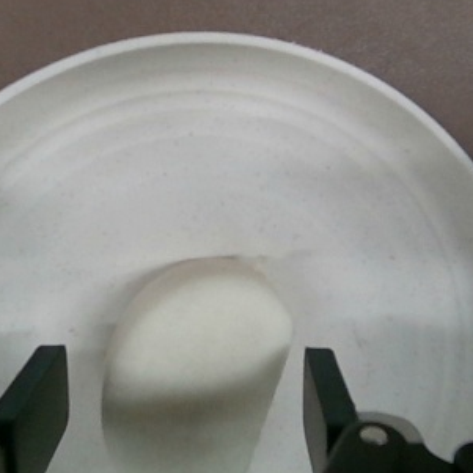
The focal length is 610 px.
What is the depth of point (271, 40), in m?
0.169
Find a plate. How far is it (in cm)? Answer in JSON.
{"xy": [145, 154], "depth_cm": 17.5}
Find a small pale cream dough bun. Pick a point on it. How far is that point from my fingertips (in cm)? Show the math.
Where the fingertips would meet: pixel (183, 398), depth: about 16.4 cm
Small pale cream dough bun: pixel (201, 341), depth: about 15.7 cm
Ahead = object depth - fingertip depth = 15.7 - 16.4 = -0.7 cm
Right of the fingertips: about 0.5 cm
Down from the fingertips: about -1.8 cm
Total distance = sqrt(ahead^2 + right^2 + down^2) = sqrt((-0.7)^2 + 0.5^2 + (-1.8)^2) = 2.0 cm
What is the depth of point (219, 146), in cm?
17.8
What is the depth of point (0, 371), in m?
0.171
